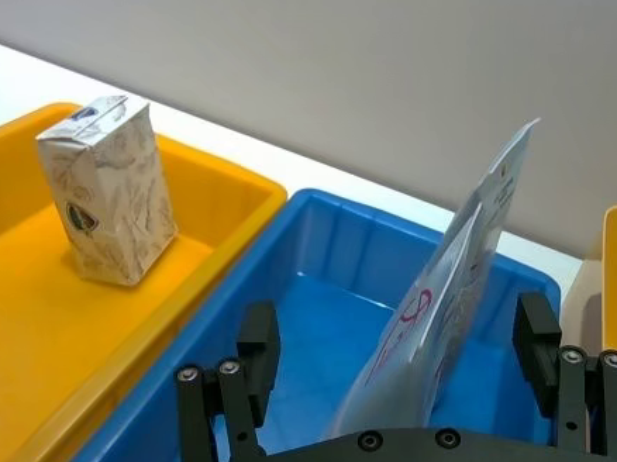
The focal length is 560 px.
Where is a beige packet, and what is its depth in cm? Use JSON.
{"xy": [106, 190], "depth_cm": 29.9}
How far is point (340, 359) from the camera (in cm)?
34.7
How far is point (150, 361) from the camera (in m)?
0.242
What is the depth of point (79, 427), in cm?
20.6
